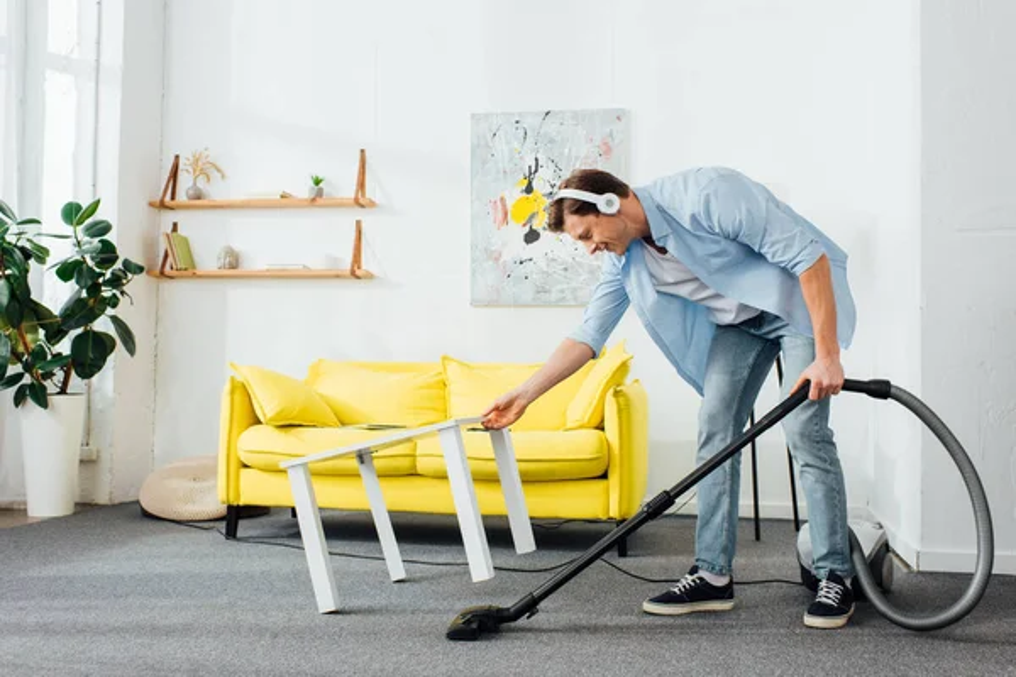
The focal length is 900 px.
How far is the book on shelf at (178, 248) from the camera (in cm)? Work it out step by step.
Opposite edges: (175, 231), (183, 270)
Real size ≈ 18.5 cm
Size in the image = √((183 - 175)² + (270 - 231)²) = 40 px
Distance from the camera = focal length · real size / size in the image = 900 · 18.5 / 40 = 416.2 cm
